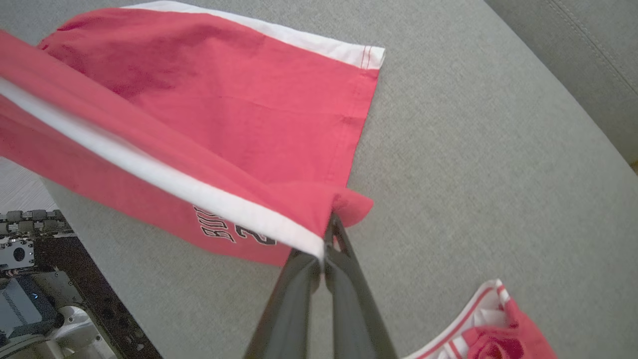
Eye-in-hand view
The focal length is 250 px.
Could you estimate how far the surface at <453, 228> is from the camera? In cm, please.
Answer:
20.5 centimetres
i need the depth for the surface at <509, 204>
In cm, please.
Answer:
21.0 centimetres
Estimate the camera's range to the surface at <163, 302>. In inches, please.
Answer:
8.5 inches
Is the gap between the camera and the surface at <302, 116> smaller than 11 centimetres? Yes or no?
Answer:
no
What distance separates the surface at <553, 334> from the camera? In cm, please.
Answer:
20.3 centimetres
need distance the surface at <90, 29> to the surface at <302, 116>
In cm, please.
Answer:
21.1 centimetres
